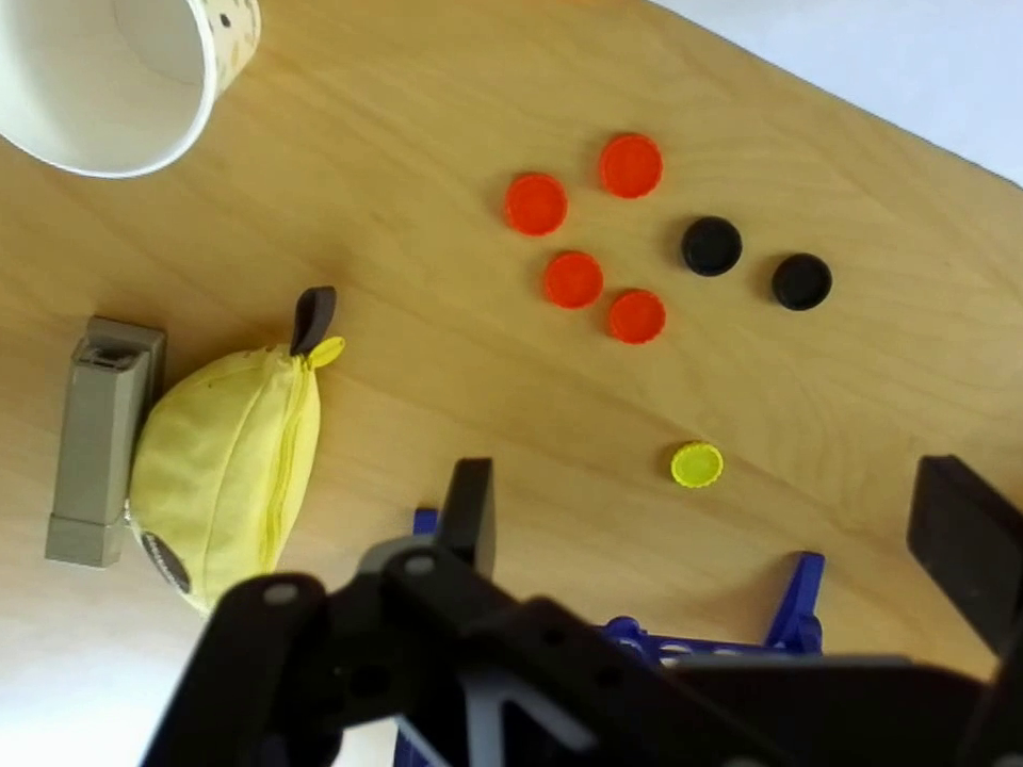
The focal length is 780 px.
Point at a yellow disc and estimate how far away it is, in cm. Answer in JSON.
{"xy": [696, 464], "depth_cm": 48.9}
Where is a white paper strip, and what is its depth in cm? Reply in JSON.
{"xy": [989, 76], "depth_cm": 38.4}
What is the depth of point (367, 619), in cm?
11.0
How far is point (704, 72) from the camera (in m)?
0.38
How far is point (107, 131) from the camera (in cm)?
30.3
